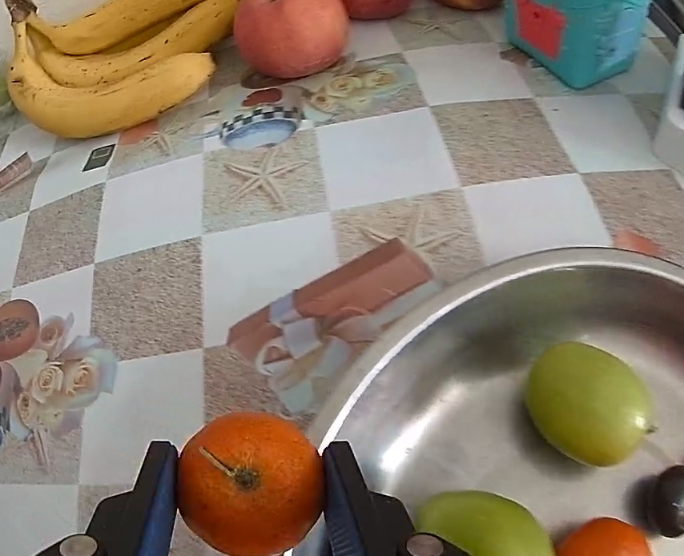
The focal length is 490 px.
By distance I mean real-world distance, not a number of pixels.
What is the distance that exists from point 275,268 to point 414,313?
0.082 meters

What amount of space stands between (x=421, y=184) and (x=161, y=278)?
140 mm

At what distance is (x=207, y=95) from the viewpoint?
0.314 m

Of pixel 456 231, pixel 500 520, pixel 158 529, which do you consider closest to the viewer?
pixel 158 529

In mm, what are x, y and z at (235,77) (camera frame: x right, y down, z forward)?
(-69, -142, 319)

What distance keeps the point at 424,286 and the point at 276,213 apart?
0.084 m

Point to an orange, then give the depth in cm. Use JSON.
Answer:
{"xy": [248, 485], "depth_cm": 9.8}

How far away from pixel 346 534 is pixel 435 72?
0.272m

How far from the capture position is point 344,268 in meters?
0.226

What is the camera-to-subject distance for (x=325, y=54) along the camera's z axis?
0.920 ft

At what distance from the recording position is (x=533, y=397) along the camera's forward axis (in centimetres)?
16.5

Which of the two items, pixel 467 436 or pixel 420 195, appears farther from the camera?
pixel 420 195

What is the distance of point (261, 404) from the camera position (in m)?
0.200

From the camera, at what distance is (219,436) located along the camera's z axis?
0.348ft

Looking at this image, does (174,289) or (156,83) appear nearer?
(174,289)

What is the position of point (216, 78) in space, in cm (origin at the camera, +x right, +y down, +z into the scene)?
(-8.3, -14.5, 32.3)

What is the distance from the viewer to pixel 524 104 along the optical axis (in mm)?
263

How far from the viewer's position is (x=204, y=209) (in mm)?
255

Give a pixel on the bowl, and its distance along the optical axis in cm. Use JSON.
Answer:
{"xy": [552, 279], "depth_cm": 17.7}
